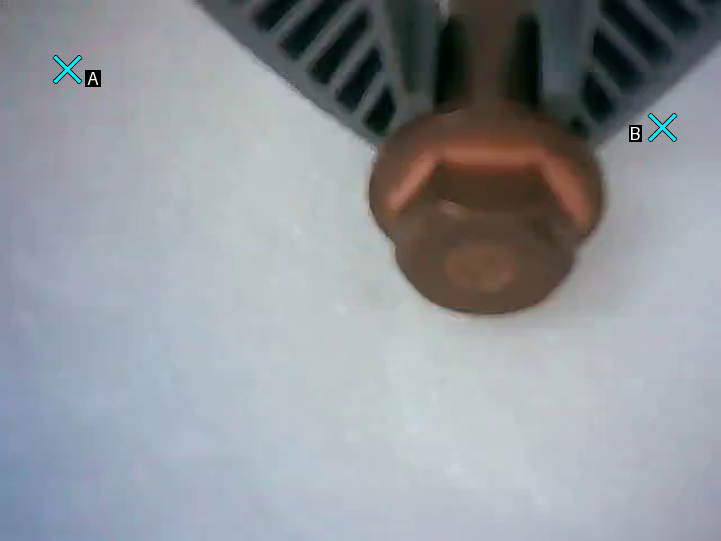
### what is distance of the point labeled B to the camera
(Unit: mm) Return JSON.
{"result_mm": 131}

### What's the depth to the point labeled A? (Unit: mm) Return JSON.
{"result_mm": 115}

